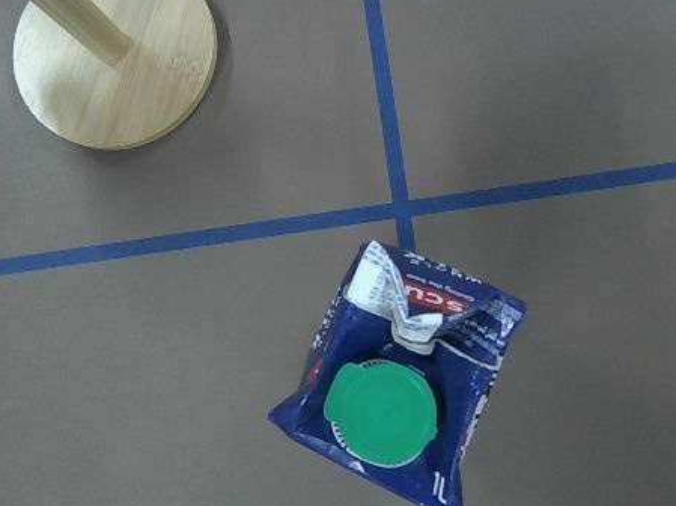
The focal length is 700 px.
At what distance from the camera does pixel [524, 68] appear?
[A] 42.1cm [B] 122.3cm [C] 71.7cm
[A]
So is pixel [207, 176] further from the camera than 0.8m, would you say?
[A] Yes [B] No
[B]
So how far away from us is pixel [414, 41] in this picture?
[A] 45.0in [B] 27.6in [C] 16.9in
[C]
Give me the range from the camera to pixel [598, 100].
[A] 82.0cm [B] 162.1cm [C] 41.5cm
[C]
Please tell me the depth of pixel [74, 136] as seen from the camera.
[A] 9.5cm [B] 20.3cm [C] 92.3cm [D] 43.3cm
[D]
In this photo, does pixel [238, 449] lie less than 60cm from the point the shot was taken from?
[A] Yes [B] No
[A]
